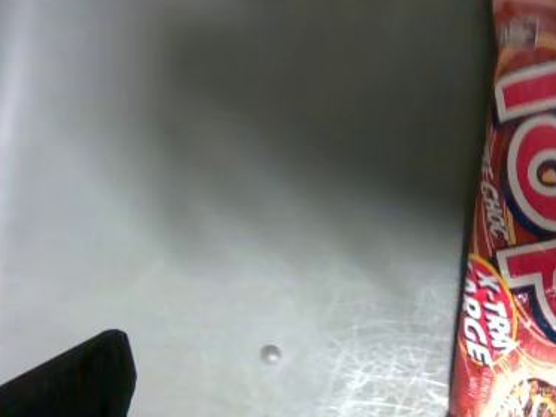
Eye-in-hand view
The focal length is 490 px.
Q: Estimate the camera's range to the spot at pixel [325, 334]. I need it in millimetres.
A: 163 millimetres
Q: What distance separates the spot at pixel [280, 320] from the camera? I need it in millimetres.
A: 166 millimetres
Q: Please compute the straight-line distance between the spot at pixel [325, 334] and the spot at pixel [55, 228]. I need it in millimetres.
A: 100 millimetres
Q: How far is the spot at pixel [322, 261] from me, looking through this camera? I need it in millimetres.
A: 161 millimetres
